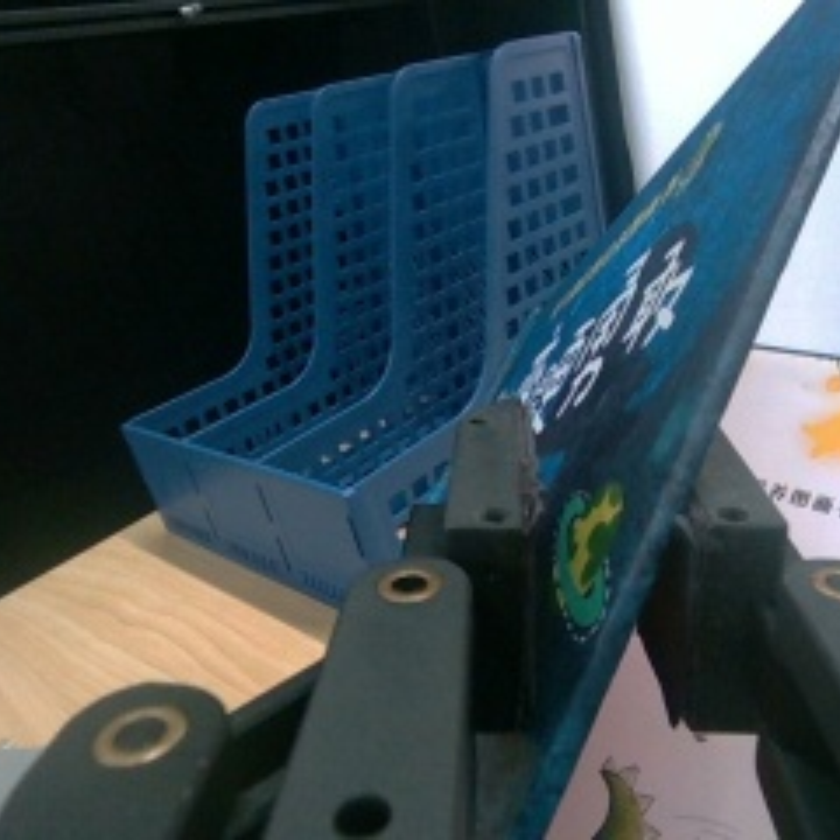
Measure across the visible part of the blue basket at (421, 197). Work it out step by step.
Physical span ≈ 36.8 cm
Opposite edges: (251, 563), (476, 58)
Span in the image = sqrt((476 - 251)^2 + (563 - 58)^2) = 553 px
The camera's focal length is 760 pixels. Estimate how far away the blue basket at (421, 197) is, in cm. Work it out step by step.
Depth = focal length * physical span / span in the image = 760 * 36.8 / 553 = 50.6 cm
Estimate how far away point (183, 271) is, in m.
1.26
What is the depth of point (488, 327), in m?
0.45
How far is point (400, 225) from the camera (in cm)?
48.9
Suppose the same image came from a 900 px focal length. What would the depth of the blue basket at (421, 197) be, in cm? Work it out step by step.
Depth = focal length * physical span / span in the image = 900 * 36.8 / 553 = 59.9 cm
